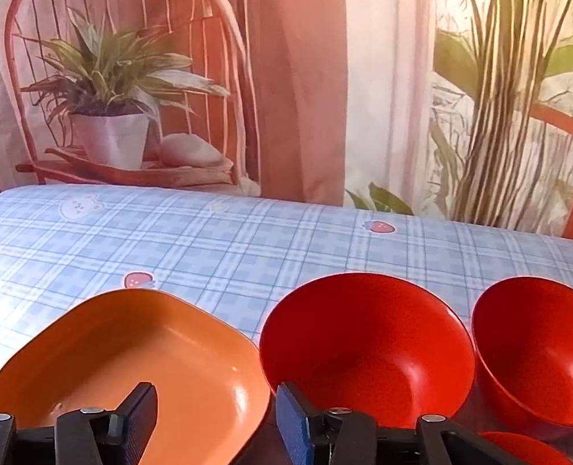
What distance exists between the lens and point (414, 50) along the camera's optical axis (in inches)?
16.99

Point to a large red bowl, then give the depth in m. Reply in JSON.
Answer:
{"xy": [368, 343], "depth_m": 0.277}

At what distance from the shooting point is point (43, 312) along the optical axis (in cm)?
31.9

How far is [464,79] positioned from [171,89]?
363 mm

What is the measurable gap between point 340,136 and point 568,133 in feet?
0.925

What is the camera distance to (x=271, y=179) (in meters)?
0.586

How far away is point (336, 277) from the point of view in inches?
10.86

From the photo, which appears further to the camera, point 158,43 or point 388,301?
point 158,43

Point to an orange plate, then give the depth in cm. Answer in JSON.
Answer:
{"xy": [134, 349], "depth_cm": 27.4}

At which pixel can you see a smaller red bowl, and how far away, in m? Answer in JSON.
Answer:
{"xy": [552, 354], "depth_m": 0.265}

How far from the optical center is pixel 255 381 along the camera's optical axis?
0.235 metres

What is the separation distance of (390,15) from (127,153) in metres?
0.414

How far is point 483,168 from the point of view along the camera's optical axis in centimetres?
47.9

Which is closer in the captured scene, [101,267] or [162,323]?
[162,323]

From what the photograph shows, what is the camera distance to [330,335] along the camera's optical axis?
10.72 inches

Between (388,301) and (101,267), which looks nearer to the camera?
(388,301)

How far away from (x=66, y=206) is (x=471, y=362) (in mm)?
466

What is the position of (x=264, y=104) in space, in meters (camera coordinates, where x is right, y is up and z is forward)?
(-0.023, 0.161, 0.524)

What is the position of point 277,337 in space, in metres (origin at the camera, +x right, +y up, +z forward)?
(-0.005, -0.061, 0.244)

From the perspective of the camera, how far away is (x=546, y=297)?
269 mm
